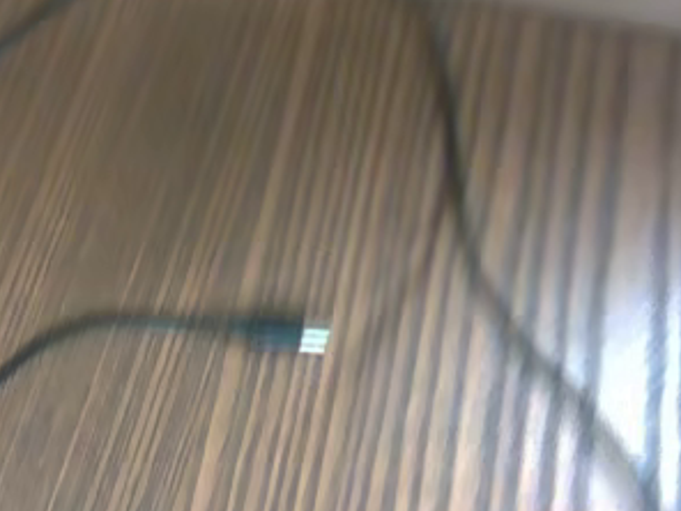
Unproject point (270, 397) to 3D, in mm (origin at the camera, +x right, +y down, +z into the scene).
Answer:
(-21, 41, 216)

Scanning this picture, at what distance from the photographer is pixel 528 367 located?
23.0 cm

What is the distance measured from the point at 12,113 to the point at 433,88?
0.14 metres

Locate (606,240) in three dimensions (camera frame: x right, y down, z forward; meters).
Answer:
(0.077, -0.004, 0.244)

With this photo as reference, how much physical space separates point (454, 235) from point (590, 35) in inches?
3.24

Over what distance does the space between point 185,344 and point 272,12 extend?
114 millimetres

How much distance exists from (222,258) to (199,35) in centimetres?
7.7

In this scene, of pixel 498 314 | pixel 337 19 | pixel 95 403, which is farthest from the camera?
pixel 337 19

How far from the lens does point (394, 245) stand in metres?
0.23

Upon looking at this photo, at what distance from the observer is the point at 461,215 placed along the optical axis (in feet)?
0.79

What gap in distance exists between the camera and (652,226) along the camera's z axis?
0.25 metres

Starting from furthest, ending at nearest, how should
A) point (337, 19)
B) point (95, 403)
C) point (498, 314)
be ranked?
point (337, 19)
point (498, 314)
point (95, 403)

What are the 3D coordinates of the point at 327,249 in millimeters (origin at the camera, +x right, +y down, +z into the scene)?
(-5, -2, 231)

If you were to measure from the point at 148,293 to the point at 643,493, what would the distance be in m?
0.15

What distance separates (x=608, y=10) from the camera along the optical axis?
262 mm

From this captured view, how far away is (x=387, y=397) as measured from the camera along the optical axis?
0.22 meters

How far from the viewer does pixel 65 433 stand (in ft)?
0.67

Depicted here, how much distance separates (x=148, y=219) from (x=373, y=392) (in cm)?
8.5

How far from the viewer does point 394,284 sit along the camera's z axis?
0.23 metres

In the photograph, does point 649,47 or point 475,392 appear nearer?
point 475,392

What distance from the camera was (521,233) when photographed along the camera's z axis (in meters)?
0.24

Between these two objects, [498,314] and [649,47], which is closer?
[498,314]

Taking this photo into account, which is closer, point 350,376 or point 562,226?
point 350,376
